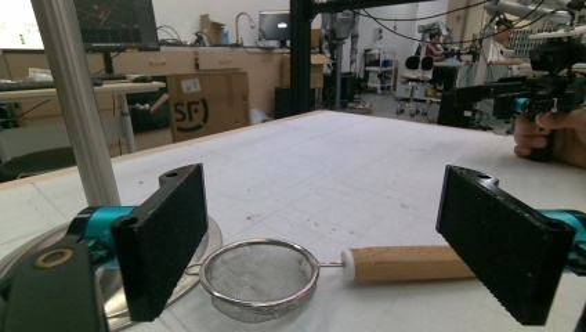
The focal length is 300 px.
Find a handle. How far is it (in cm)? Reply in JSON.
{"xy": [430, 262], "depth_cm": 18.2}
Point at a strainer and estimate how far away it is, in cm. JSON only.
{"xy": [259, 274], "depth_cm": 19.1}
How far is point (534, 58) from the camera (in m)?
0.383
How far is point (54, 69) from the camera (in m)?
0.163
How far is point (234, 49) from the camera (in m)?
3.029
